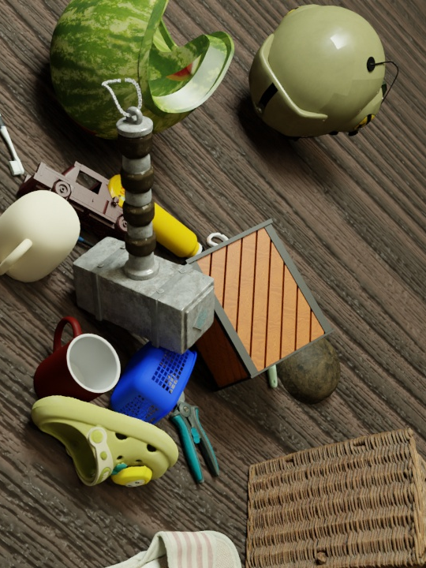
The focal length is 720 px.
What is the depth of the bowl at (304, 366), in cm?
115.2
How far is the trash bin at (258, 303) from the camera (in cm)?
100.9
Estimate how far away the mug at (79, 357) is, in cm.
87.2
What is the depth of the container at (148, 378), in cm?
92.3
